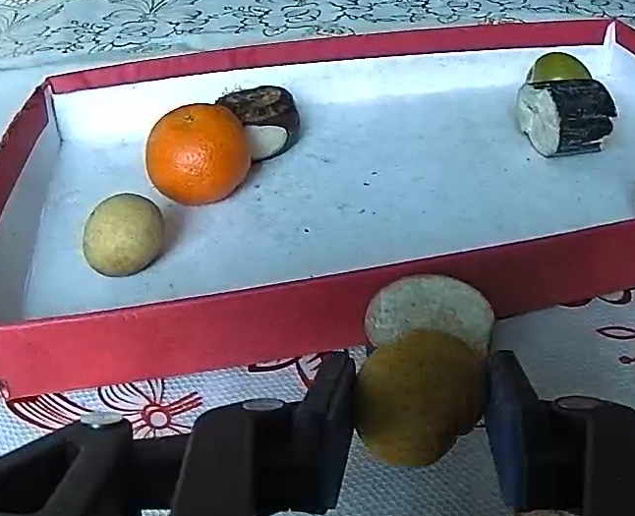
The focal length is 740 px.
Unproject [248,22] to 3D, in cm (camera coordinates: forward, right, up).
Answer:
(50.0, -5.1, 16.5)

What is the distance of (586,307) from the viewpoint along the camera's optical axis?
23.6 centimetres

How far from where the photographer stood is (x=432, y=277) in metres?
0.202

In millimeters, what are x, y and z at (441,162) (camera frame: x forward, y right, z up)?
(317, 54, 42)

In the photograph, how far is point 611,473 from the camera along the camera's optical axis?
0.080 metres

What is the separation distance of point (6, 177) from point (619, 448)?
10.14 inches

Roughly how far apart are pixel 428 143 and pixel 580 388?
15.7 cm

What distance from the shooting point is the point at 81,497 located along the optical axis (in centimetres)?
8.0

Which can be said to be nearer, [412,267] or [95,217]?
[412,267]

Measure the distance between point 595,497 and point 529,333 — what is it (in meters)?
0.156

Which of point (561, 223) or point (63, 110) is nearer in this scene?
point (561, 223)

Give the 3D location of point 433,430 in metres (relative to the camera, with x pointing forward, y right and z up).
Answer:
(0.134, 0.021, -0.033)

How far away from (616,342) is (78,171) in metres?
0.242

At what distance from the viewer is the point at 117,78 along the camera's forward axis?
13.60 inches

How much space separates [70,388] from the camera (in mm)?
211

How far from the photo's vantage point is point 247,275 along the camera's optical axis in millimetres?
260

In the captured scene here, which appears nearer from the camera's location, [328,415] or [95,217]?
[328,415]

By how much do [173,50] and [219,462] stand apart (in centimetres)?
40.6

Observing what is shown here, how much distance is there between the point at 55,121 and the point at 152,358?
0.617ft

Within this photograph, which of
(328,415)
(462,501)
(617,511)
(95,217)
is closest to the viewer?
(617,511)

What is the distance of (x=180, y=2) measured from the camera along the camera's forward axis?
21.72 inches

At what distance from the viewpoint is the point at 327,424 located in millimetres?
113

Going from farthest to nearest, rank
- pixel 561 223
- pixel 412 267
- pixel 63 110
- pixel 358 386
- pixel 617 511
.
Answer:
pixel 63 110 > pixel 561 223 > pixel 412 267 > pixel 358 386 > pixel 617 511
